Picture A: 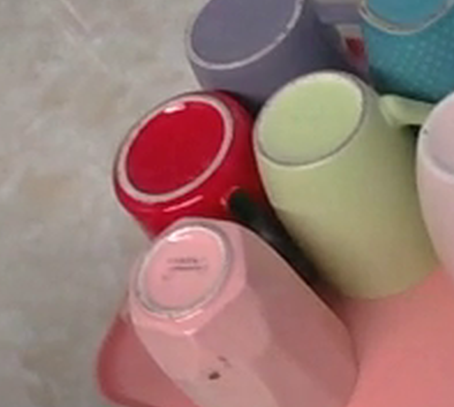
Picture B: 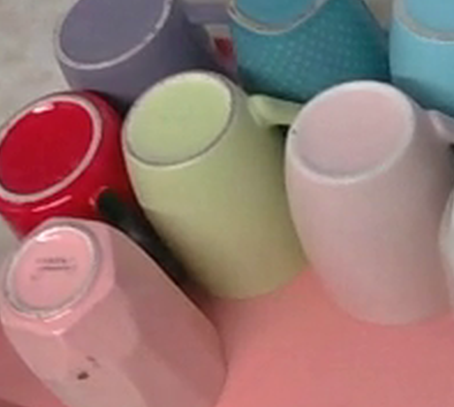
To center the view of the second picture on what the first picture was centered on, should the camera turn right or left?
left
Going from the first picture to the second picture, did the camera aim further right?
yes
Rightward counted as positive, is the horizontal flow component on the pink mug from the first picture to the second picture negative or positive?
negative
